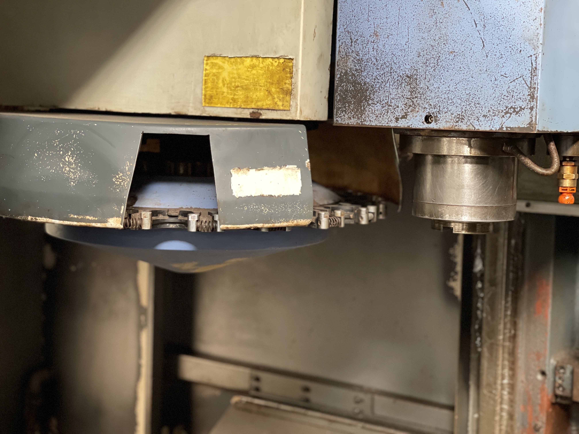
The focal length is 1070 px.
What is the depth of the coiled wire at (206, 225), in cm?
150.0
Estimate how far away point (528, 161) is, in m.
1.468
